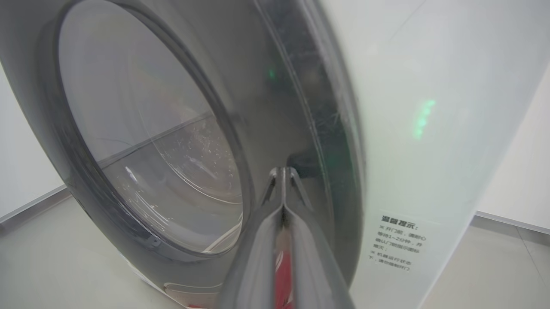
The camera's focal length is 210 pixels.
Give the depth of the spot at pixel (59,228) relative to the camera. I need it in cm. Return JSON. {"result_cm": 66.0}
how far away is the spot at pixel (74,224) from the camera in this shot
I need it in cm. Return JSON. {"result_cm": 67.9}
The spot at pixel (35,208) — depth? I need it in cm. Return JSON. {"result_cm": 71.4}
